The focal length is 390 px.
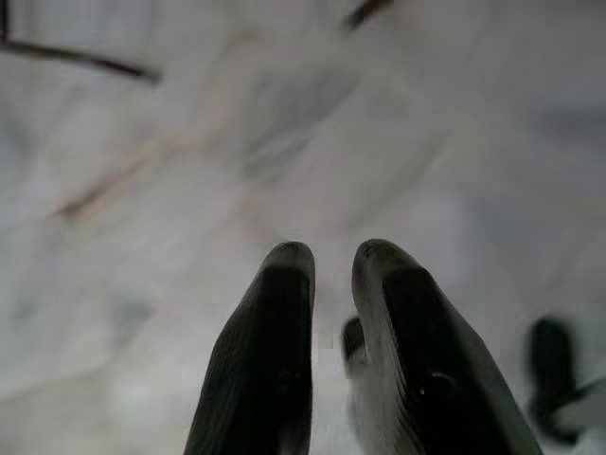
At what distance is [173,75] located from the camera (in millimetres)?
776

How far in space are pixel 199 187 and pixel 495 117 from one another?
61.4cm

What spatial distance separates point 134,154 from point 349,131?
438 mm

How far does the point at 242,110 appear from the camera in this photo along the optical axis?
0.759 m

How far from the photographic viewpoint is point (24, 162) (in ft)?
2.645

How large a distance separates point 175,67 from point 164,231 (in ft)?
1.102

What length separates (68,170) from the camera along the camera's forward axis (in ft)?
2.599

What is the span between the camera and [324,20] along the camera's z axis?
0.757m

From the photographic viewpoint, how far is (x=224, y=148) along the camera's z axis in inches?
29.85

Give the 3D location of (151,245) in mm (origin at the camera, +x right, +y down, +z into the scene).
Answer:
(-309, 40, 763)

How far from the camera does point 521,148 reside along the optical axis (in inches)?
30.22

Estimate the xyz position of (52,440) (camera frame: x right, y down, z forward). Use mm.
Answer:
(-523, 443, 782)

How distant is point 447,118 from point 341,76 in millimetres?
228

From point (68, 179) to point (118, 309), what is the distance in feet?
0.956

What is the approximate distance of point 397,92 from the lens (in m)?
0.757

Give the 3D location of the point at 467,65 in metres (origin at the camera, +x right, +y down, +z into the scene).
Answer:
(0.327, -0.324, 0.768)

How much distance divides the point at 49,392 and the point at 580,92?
1260 mm

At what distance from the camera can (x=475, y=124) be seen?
76.3 centimetres
